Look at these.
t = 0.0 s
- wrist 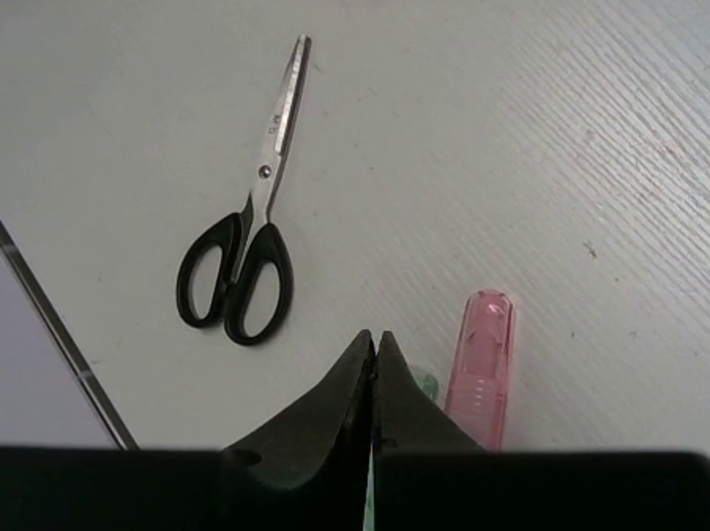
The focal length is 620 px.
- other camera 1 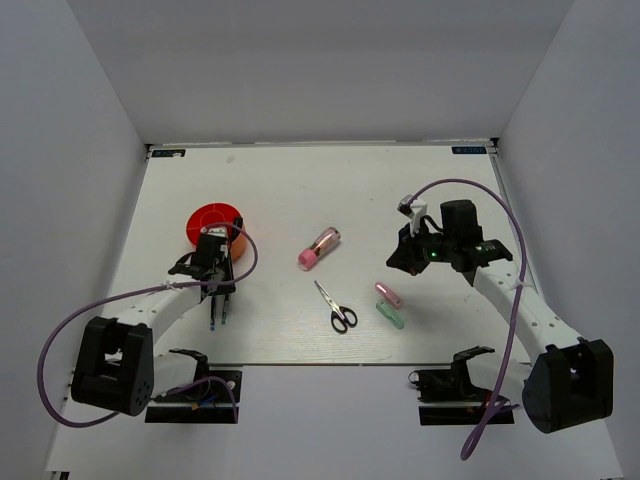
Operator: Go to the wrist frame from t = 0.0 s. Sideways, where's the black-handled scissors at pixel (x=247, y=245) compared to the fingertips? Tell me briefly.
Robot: 7.3 cm left or so.
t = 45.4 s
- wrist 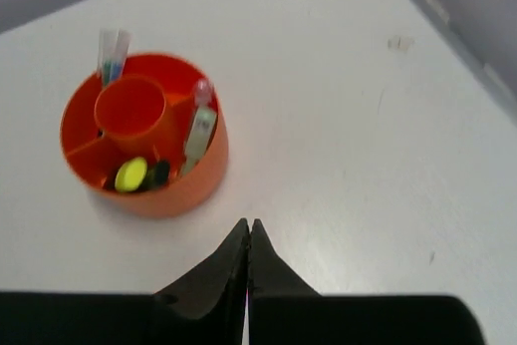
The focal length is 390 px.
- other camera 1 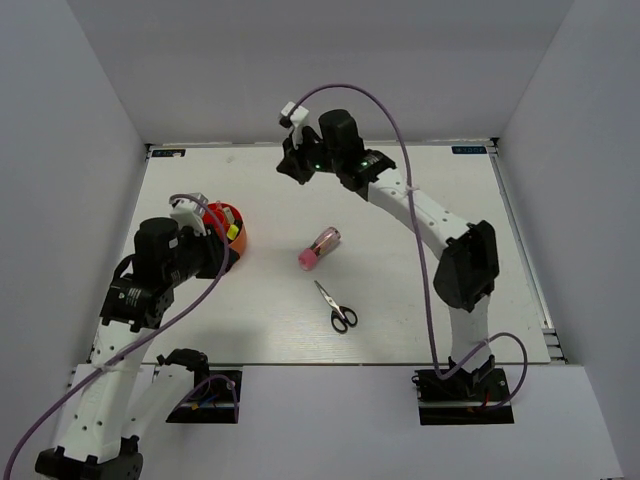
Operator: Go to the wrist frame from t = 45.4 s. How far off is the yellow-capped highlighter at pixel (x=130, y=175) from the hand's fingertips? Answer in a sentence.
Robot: It's 19.9 cm.
